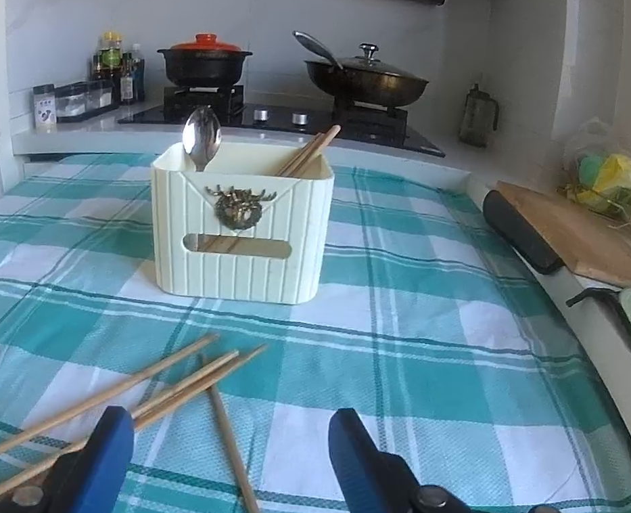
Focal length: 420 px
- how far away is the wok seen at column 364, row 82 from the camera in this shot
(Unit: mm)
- 910 millimetres
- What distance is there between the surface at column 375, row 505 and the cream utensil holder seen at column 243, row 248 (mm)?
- 307 millimetres
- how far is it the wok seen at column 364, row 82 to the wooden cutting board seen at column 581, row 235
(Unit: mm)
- 593 millimetres
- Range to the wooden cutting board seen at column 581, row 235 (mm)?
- 522 millimetres
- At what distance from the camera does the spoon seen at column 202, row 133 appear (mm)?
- 421 millimetres
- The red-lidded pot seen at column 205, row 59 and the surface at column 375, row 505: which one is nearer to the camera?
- the surface at column 375, row 505
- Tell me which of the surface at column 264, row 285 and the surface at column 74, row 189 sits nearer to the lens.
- the surface at column 264, row 285
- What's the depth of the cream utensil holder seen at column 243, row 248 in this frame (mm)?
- 366 millimetres
